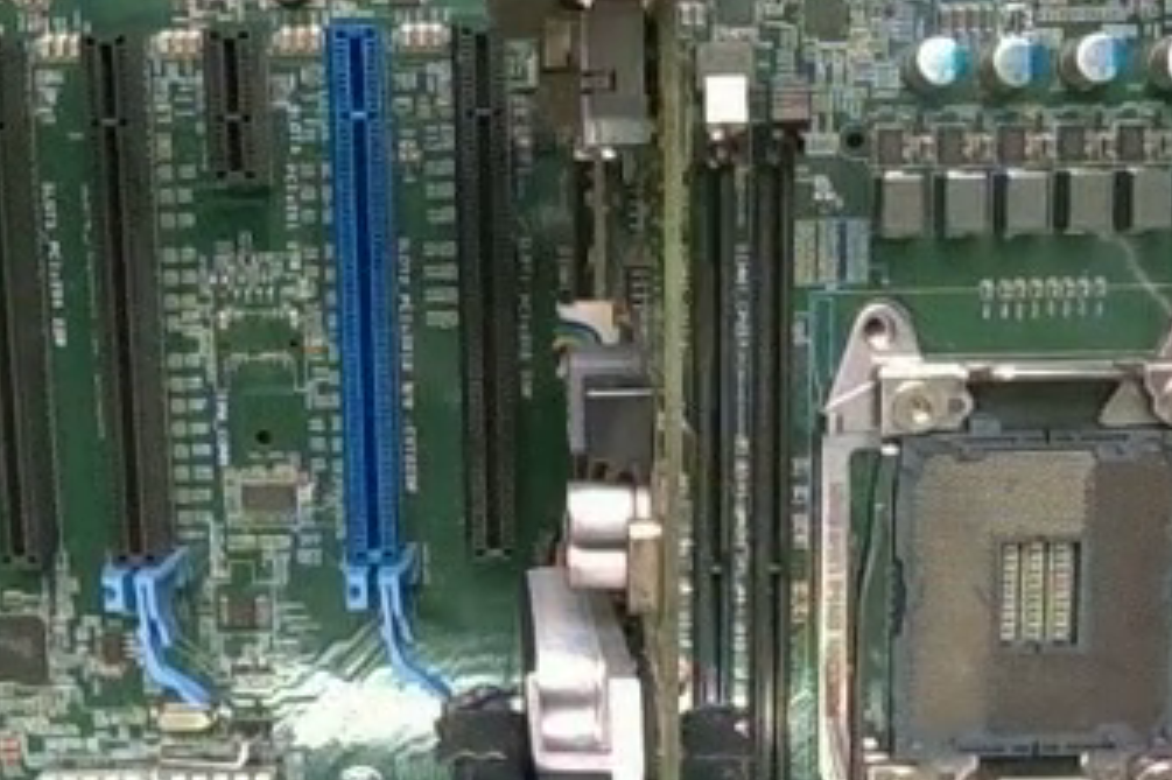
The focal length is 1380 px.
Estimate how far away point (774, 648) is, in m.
0.241
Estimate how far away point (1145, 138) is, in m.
0.231
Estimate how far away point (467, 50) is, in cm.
22.2
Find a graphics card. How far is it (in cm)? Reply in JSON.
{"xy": [617, 533], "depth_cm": 14.3}
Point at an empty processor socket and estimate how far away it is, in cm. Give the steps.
Position in the image: (1037, 568)
Opposite edges: (1042, 438), (1042, 753)
Span in the image = 753 - 438 = 315 px
Real span ≈ 5.7 cm
Distance from the camera = focal length * real span / span in the image = 1380 * 5.7 / 315 = 25.0 cm
